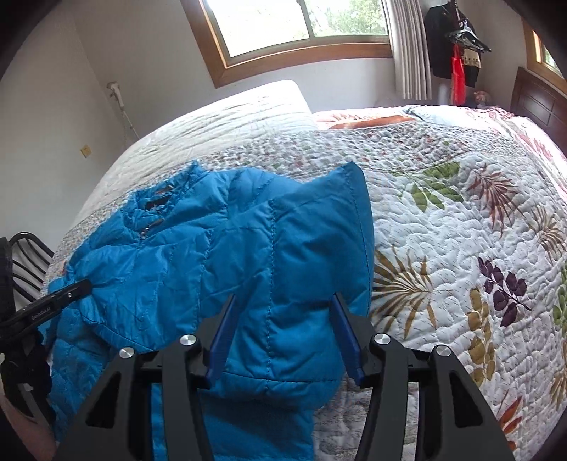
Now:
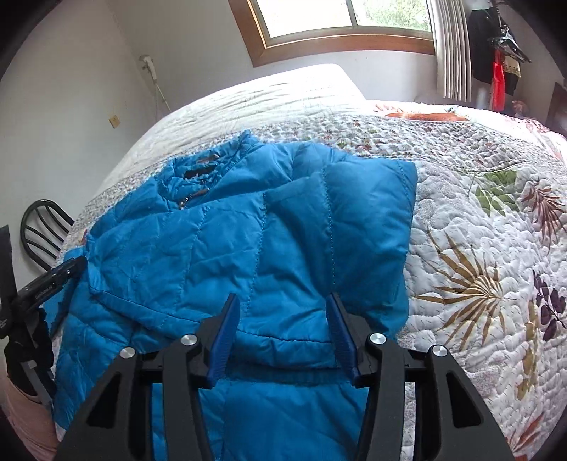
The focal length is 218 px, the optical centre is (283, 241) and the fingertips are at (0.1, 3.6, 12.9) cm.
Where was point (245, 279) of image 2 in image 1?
[193, 306]
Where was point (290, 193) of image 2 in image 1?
[226, 219]
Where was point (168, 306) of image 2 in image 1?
[138, 332]
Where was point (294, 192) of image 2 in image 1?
[229, 216]
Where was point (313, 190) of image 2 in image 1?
[244, 213]
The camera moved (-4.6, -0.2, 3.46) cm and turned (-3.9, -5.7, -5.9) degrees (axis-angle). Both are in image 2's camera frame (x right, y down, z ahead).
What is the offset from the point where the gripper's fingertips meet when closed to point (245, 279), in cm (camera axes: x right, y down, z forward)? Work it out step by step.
Same point in image 1: (193, 306)
Lens distortion: too large to triangulate
Depth ≈ 15.6 cm
Right of the camera = (x − centre x) × depth / focal length = (245 − 283) × 15.6 / 218 = -2.7 cm
Down from the camera = (y − centre y) × depth / focal length = (279 − 241) × 15.6 / 218 = 2.7 cm
From the fingertips = (right, down, depth) − fingertips = (-2.7, 2.7, 15.6) − (0.1, 3.6, 12.9) = (-2.8, -0.9, 2.7) cm
Would closing now pinch that exact spot? no
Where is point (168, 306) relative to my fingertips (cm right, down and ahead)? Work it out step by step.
Same point in image 1: (138, 332)
Lens distortion: too large to triangulate
Depth ≈ 15.6 cm
Right of the camera ≈ -9.5 cm
Down from the camera ≈ 5.4 cm
From the fingertips = (right, down, depth) − fingertips = (-9.5, 5.4, 15.6) − (0.1, 3.6, 12.9) = (-9.6, 1.8, 2.7) cm
Would closing now pinch that exact spot? no
